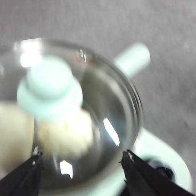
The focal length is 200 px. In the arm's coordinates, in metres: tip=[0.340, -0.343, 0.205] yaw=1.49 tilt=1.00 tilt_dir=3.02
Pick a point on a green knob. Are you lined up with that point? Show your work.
Green knob: at (49, 88)
Where the gripper would land, going straight down: (80, 187)
Gap right in the picture ≈ -0.025 m
Gap up in the picture ≈ 0.043 m
Picture right, in the arm's axes = (cos(yaw), sin(yaw)) = (cos(1.49), sin(1.49)) = (0.081, 0.997)
Picture up, in the arm's axes = (-sin(yaw), cos(yaw)) = (-0.997, 0.081)
Move = gap right · picture right + gap up · picture up = -0.025 · (0.081, 0.997) + 0.043 · (-0.997, 0.081) = (-0.045, -0.021) m
Goal = tip + move = (0.340, -0.343) + (-0.045, -0.021) = (0.295, -0.364) m
Distance to move = √((-0.045)² + (-0.021)²) = 0.050 m
Lined up (within 0.02 m)? 0.050 ≥ 0.02, so no
